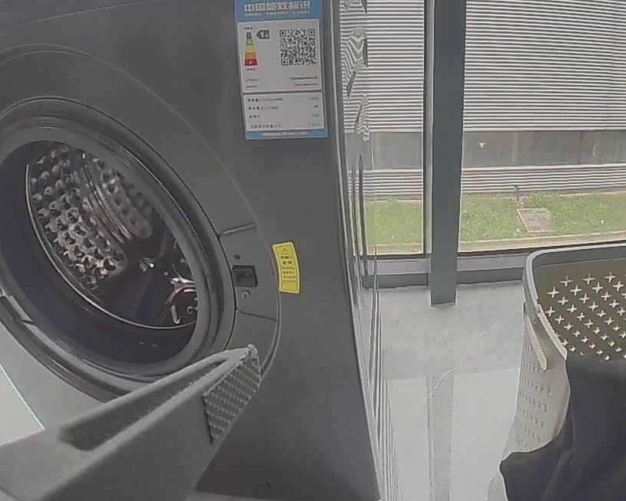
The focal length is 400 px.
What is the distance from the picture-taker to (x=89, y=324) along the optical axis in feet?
1.82

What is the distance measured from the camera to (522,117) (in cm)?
85.2

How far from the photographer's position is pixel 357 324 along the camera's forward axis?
16.41 inches

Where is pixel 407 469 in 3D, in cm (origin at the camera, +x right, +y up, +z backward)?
(14.0, -38.5, -65.9)

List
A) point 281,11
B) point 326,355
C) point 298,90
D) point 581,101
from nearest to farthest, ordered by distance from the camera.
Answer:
1. point 281,11
2. point 298,90
3. point 326,355
4. point 581,101

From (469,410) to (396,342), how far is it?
24.4cm

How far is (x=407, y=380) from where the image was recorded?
2.716 ft

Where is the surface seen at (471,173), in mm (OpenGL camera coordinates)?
(405, 191, -960)

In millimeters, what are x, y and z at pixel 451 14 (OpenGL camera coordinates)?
(250, 451, -640)

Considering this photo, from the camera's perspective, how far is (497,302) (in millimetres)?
976

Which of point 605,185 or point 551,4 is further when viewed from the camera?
point 605,185

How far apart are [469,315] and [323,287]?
69.5 cm

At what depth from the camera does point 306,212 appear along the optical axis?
1.126ft

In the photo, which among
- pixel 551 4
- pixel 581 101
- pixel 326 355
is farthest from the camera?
pixel 581 101

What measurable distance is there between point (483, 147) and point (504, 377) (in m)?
0.56

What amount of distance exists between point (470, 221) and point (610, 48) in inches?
23.65

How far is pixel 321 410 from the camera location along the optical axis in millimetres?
485

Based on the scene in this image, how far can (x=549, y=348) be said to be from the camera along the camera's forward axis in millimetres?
419

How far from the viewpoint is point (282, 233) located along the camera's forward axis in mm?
358

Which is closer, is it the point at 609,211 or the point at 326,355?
the point at 326,355

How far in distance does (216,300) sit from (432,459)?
495 mm

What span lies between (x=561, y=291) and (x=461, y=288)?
483 mm

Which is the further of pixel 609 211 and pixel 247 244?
pixel 609 211
